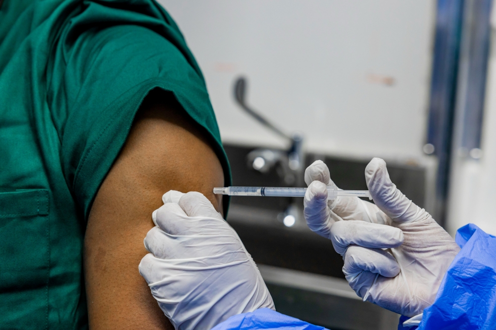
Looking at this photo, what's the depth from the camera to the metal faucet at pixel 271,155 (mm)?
about 1091 millimeters
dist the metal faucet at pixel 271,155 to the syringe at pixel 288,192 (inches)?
about 23.1 inches
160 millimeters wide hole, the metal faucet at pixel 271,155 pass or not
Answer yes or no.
yes
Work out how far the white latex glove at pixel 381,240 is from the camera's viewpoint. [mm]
about 455 millimeters
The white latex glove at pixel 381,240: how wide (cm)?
about 8.8 centimeters
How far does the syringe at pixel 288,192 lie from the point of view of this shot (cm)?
about 50.6 centimeters
